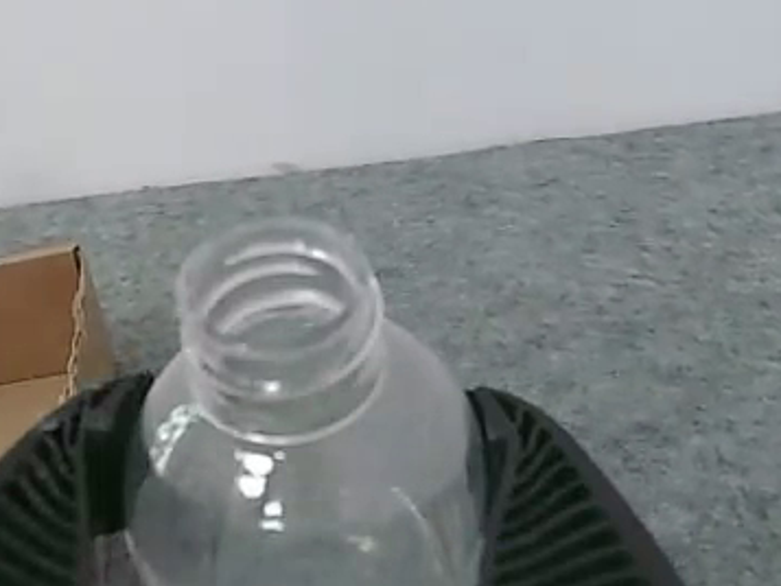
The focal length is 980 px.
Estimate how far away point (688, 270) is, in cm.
38.1
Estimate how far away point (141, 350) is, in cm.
38.1
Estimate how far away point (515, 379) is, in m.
0.34
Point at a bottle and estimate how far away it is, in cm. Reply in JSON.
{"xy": [305, 499], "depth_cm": 10.9}
